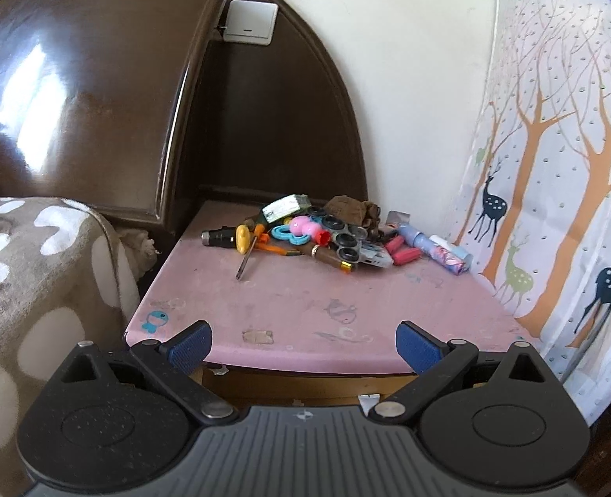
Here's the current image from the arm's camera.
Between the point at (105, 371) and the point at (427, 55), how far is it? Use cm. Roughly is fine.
67
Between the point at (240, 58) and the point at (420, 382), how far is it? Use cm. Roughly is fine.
53
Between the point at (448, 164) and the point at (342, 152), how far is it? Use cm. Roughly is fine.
26
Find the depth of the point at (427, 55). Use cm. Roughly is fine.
47
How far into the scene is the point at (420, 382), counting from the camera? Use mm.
70
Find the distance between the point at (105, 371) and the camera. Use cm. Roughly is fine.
7
